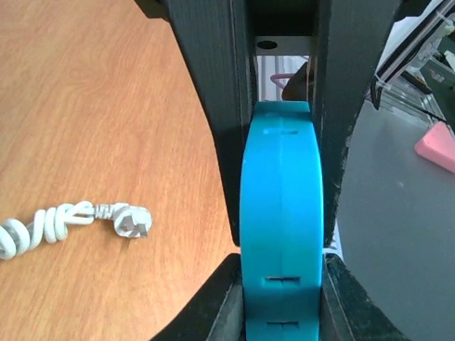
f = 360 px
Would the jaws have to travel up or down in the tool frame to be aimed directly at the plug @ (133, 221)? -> Down
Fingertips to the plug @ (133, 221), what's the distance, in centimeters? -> Around 27.2 centimeters
